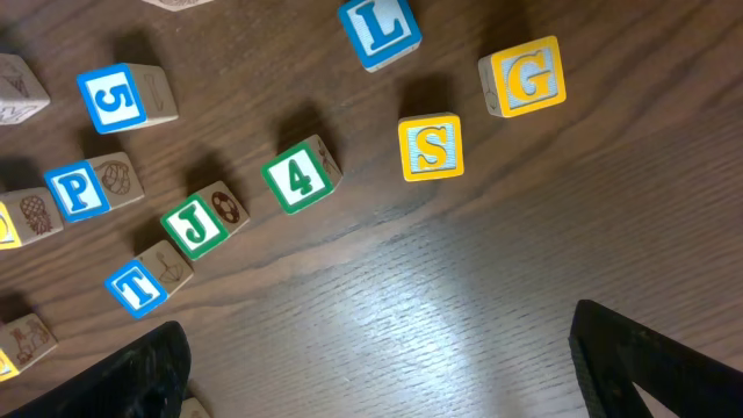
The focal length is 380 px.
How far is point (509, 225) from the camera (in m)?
0.224
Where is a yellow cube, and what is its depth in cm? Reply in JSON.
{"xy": [523, 77], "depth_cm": 17.2}
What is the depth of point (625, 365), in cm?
7.6
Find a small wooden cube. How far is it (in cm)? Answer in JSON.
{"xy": [24, 98], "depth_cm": 20.9}
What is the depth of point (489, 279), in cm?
23.5
